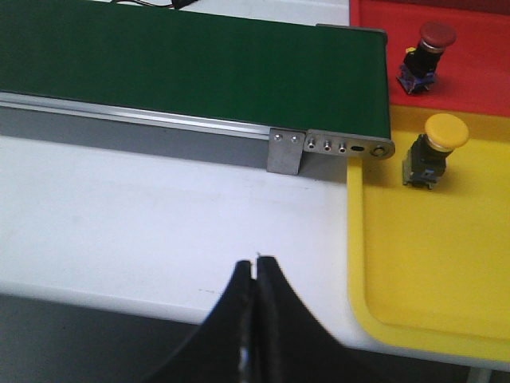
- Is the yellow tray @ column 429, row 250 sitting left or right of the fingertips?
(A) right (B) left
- A
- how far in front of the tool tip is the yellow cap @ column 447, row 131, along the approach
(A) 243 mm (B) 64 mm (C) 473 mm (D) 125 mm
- A
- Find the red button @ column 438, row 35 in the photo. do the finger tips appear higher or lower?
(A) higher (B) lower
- B
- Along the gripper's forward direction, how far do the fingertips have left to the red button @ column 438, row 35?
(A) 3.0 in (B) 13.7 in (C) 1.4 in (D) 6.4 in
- B
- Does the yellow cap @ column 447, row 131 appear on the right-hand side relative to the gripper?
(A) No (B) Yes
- B
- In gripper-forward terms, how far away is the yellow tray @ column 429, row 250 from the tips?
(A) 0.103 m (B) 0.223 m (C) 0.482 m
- B
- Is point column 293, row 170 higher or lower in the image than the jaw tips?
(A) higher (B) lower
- A
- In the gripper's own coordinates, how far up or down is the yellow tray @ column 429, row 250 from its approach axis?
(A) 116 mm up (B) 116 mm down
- B
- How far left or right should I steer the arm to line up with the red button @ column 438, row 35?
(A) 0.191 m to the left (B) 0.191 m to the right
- B
